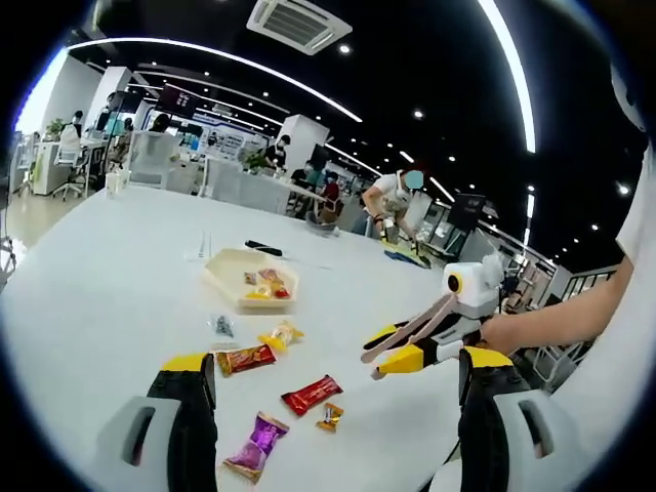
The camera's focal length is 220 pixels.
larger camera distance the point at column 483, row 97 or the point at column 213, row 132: the point at column 213, row 132
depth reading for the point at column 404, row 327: 0.25 m
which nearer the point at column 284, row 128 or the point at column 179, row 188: the point at column 179, row 188
